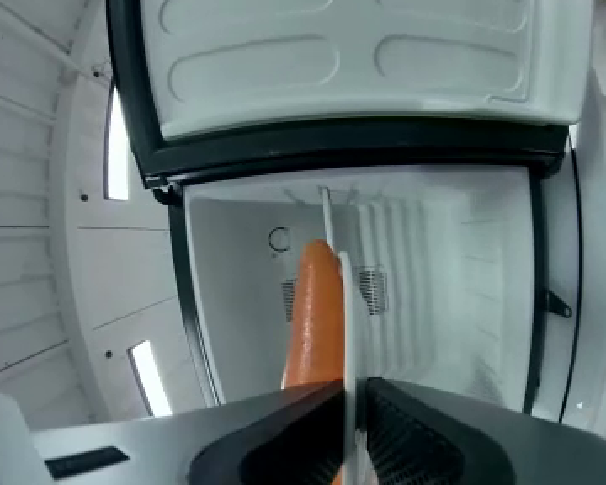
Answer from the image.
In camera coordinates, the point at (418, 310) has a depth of 456 mm.
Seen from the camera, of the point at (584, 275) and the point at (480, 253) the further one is the point at (480, 253).
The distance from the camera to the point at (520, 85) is 159 mm.
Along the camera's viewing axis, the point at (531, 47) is 139 mm out.
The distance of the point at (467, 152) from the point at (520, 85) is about 84 mm.
